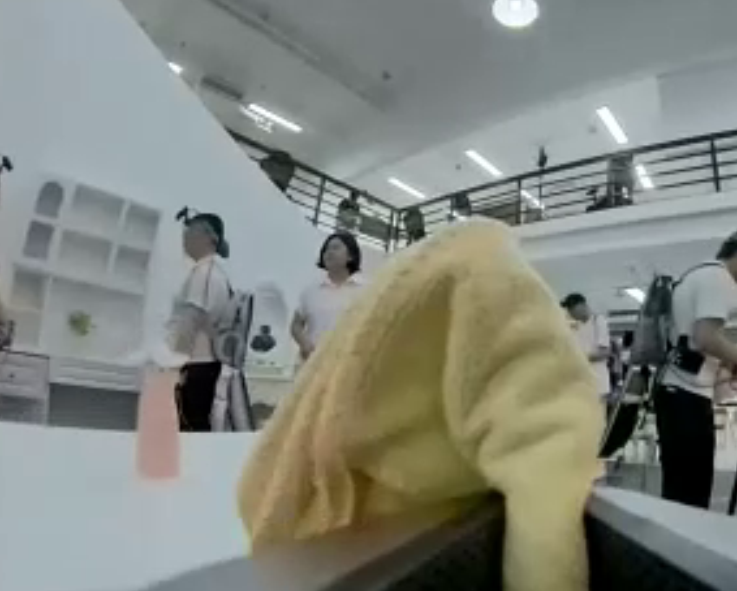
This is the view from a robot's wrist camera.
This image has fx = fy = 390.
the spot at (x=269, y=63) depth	7.5 m
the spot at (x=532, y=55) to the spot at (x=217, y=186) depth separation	1.6 m
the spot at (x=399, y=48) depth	6.4 m
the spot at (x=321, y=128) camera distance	9.3 m
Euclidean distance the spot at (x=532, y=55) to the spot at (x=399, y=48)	2.3 m
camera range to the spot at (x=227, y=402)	2.5 m
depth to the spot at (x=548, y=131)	7.0 m
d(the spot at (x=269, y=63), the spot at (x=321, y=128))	2.1 m
